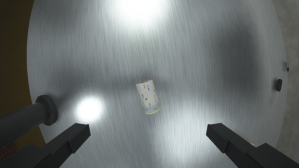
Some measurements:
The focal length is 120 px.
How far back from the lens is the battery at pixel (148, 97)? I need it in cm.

The camera is 21.0 centimetres from the battery at pixel (148, 97).

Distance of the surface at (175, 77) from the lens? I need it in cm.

About 24.0 centimetres from the camera.

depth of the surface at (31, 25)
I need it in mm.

Around 218 millimetres.

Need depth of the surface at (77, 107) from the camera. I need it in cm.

The surface at (77, 107) sits about 24.5 centimetres away.

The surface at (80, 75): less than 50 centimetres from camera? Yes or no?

Yes.

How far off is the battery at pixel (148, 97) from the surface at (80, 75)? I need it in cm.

Approximately 16.4 centimetres.

